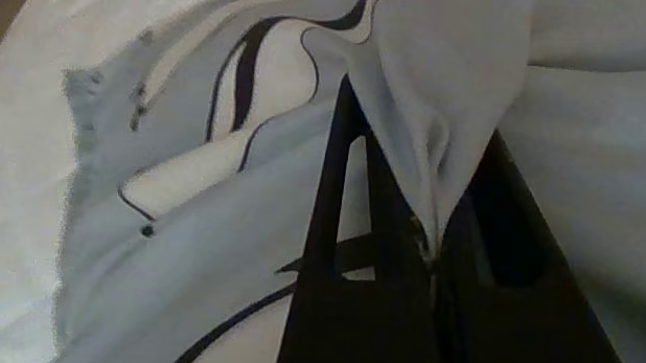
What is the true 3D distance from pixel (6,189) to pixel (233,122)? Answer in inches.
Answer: Around 23.7 in.
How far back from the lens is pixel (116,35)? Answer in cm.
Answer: Around 75.8 cm.
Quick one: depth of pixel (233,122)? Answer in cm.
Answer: Around 17.2 cm.
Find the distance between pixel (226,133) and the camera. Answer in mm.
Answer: Around 171 mm.
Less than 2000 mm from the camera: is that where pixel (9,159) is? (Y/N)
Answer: Y.
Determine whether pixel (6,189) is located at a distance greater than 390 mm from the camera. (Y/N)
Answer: Y.
